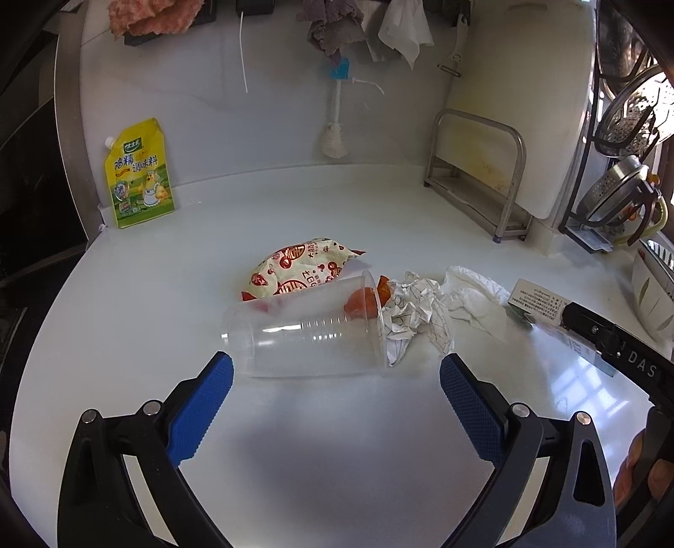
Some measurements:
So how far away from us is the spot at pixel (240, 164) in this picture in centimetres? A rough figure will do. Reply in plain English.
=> The picture puts the spot at pixel (240, 164) at a depth of 39 centimetres.
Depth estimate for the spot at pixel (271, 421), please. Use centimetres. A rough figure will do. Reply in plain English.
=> From where the picture was taken, the spot at pixel (271, 421) is about 15 centimetres away.
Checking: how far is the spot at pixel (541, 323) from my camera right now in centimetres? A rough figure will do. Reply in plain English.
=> Along the camera's viewing axis, the spot at pixel (541, 323) is 17 centimetres out.
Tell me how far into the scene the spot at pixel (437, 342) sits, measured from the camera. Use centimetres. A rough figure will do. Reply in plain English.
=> The range from the camera to the spot at pixel (437, 342) is 19 centimetres.
